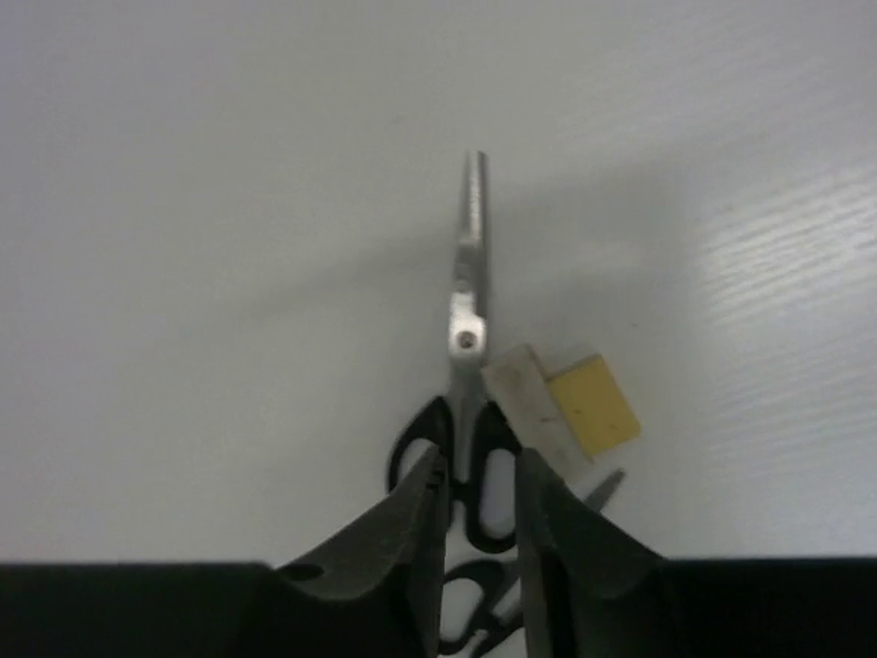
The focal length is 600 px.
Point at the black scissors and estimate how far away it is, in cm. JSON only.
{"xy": [466, 424], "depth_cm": 24.3}
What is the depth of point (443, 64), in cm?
22.4
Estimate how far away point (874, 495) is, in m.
0.209
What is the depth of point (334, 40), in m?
0.233
